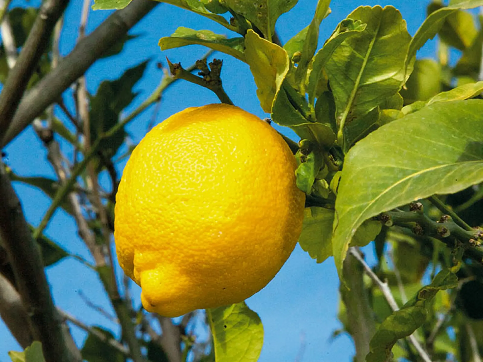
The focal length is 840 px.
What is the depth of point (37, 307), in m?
0.50
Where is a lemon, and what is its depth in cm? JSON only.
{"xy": [207, 210], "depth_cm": 33.0}
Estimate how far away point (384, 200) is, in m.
0.29
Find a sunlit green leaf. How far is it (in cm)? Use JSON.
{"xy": [369, 62], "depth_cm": 34.8}
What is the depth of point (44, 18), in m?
0.47
